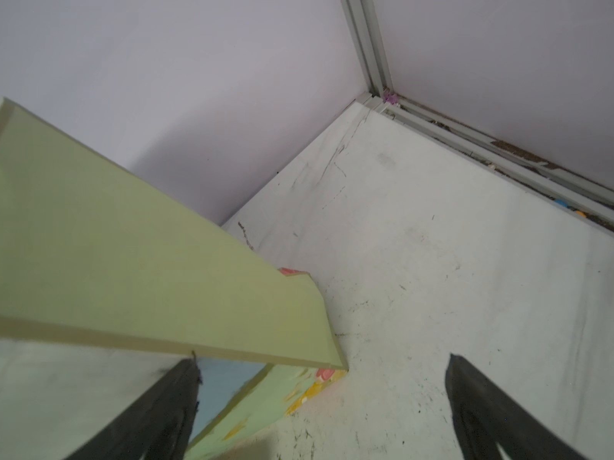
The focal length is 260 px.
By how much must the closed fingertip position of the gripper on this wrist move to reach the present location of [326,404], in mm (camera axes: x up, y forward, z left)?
(-110, 158, -16)

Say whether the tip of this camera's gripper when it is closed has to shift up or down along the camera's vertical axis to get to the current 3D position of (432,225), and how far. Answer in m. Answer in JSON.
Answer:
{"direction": "up", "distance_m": 0.052}

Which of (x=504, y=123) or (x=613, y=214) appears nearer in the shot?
(x=613, y=214)

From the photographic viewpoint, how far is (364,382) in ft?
0.81

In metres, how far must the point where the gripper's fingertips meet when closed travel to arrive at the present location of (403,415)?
0.18

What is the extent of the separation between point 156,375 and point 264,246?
0.932 feet

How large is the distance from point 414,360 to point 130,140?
1.331 feet

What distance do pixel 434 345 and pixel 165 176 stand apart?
1.298 feet

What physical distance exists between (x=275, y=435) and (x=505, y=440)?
258mm

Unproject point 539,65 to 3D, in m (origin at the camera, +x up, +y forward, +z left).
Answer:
(0.149, 0.234, -0.224)

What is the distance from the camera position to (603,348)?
182 millimetres

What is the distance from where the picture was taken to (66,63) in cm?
27.4

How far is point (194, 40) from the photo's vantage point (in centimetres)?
31.1

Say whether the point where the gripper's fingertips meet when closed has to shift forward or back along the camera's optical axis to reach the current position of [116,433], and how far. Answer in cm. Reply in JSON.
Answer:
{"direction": "back", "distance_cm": 3.0}

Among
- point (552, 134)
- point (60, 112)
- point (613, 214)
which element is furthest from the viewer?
point (60, 112)

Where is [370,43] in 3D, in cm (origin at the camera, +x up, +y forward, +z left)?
(27.4, 39.3, -10.0)

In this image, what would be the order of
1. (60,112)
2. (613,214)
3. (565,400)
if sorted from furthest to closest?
(60,112) > (613,214) > (565,400)

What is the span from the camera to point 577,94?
0.22 m

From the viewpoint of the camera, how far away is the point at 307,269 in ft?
1.09

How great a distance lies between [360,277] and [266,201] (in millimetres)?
206

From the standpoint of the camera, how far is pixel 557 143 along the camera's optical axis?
0.27m

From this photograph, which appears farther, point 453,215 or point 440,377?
point 453,215

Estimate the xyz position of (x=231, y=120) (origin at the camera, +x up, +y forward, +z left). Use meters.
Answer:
(0.153, 0.386, 0.111)

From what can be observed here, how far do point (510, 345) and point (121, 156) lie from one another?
0.47m

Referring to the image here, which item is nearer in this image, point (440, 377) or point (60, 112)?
point (440, 377)

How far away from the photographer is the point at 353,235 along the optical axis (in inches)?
12.64

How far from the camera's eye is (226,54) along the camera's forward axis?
33.5cm
